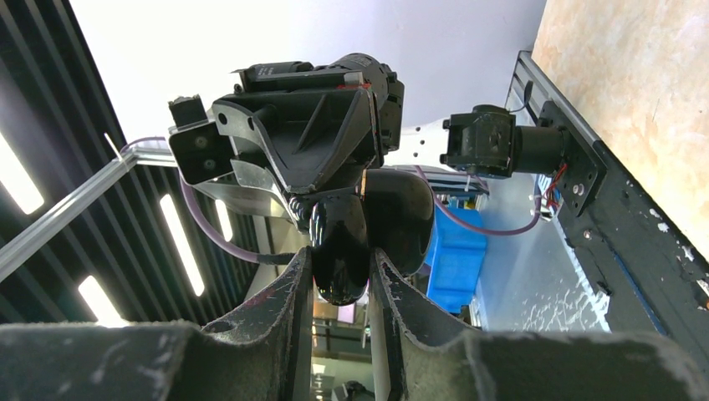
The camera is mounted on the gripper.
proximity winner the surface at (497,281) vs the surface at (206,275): The surface at (497,281).
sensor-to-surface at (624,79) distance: 36.6 centimetres.
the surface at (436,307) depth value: 9.0 centimetres.
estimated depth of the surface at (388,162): 52.6 centimetres.
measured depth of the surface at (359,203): 13.0 centimetres.
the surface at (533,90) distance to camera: 59.8 centimetres.
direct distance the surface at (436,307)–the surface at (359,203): 5.1 centimetres.
